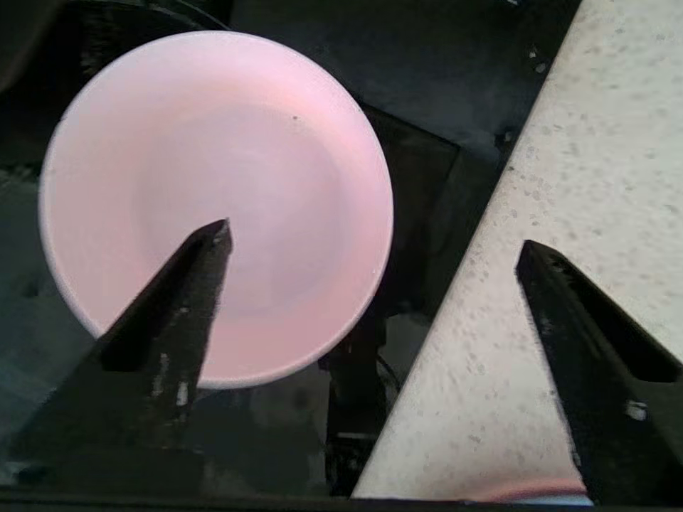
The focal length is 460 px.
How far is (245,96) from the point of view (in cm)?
19.6

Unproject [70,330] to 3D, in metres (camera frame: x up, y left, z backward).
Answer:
(-0.035, 0.127, -0.212)

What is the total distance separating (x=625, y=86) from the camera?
0.720ft

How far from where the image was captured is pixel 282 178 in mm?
201

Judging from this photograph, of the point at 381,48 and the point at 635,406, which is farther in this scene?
the point at 381,48

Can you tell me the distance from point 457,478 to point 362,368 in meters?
0.073

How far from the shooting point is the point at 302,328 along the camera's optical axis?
0.568 ft

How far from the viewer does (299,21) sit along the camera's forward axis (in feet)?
0.696

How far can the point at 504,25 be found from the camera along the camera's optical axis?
21.6cm

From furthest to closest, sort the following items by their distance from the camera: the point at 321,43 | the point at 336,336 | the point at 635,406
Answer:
the point at 321,43, the point at 336,336, the point at 635,406

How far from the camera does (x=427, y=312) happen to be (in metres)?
0.224

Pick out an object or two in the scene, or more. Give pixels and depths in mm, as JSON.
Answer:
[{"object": "smooth round pale pink bowl", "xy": [215, 207], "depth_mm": 200}]

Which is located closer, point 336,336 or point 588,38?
point 336,336

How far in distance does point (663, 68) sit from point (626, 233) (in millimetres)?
79

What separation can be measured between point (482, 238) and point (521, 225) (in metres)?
0.019

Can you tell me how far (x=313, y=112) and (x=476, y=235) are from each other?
95 mm

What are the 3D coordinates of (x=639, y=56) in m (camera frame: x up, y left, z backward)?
(0.094, -0.140, -0.218)

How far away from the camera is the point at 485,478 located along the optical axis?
0.744ft
